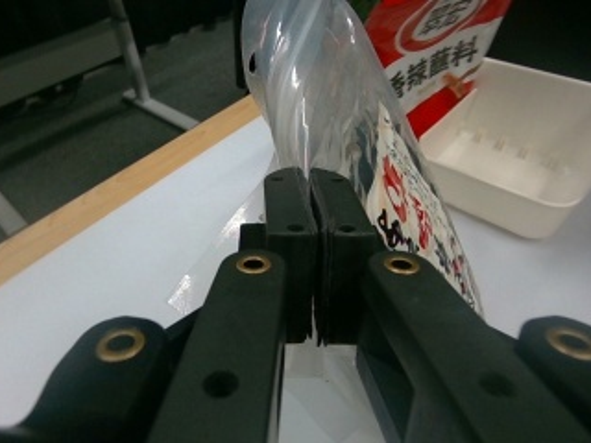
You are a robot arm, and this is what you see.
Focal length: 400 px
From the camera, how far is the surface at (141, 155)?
1.61 metres
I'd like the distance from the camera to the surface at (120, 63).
2.20 metres
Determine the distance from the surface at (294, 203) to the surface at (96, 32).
1.88 metres
